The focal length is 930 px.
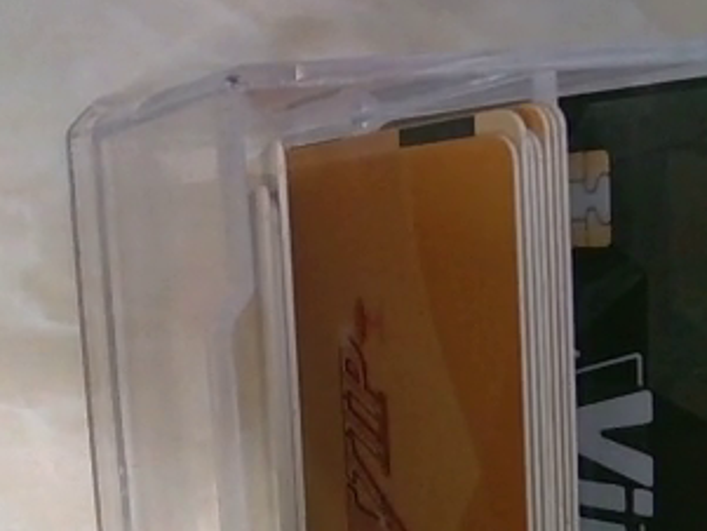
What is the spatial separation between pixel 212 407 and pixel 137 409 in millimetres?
12

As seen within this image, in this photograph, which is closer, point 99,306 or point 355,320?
point 355,320

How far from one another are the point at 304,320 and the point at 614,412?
1.45 inches

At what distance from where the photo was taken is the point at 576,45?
0.510 feet

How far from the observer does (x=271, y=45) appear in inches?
5.63

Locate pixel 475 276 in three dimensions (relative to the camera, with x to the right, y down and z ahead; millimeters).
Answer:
(12, 1, 93)

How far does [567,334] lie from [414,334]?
1.6 centimetres

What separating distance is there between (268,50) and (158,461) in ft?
0.22

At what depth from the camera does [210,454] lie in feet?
0.47

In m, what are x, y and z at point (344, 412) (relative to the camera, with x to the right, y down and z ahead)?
(-0.001, 0.017, 0.107)

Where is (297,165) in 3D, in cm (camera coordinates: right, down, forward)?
(-0.7, -1.2, 11.2)

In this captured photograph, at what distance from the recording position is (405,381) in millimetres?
101

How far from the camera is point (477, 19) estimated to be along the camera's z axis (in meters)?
0.15

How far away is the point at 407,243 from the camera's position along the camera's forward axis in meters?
0.10

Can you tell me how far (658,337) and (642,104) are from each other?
0.02m

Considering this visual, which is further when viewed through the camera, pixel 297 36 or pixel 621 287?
pixel 297 36

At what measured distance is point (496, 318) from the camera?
9.1 cm

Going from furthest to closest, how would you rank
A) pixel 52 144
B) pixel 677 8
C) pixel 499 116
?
pixel 677 8 > pixel 52 144 > pixel 499 116

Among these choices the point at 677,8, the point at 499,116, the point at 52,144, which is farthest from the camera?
the point at 677,8

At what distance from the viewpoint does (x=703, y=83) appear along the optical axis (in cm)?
9.2

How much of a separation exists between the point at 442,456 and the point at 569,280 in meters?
0.02

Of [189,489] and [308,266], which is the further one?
[189,489]

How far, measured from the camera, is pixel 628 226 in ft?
0.31
